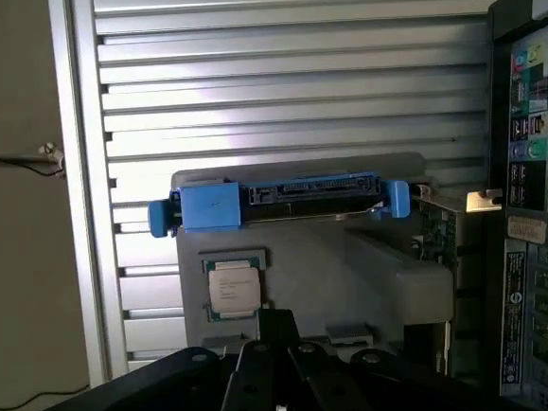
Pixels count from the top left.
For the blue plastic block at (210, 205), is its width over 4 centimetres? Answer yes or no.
no
